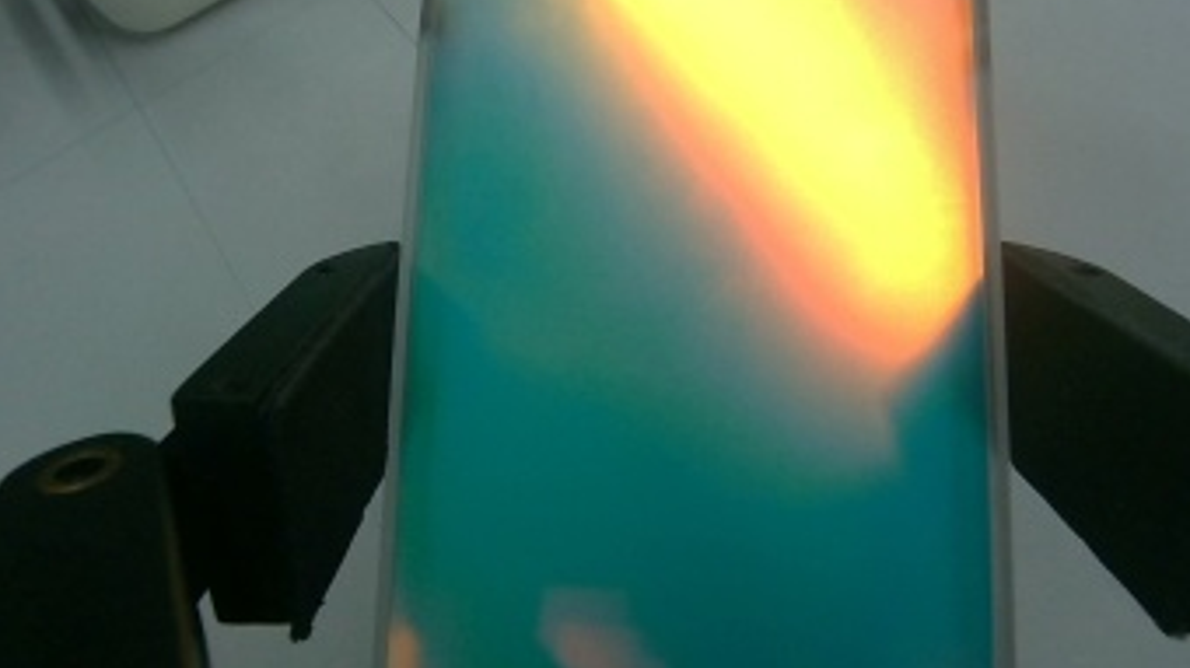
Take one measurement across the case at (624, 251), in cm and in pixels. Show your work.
Actual size: about 6.3 cm
Edge pixels: (404, 251), (995, 251)
Apparent size = 995 - 404 = 591 px
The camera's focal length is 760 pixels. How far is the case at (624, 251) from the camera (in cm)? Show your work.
Distance = focal length * actual size / apparent size = 760 * 6.3 / 591 = 8.1 cm
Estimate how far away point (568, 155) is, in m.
0.081
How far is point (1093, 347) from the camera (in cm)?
7.5
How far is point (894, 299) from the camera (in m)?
0.079
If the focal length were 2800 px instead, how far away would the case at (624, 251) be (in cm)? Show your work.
Distance = focal length * actual size / apparent size = 2800 * 6.3 / 591 = 29.8 cm
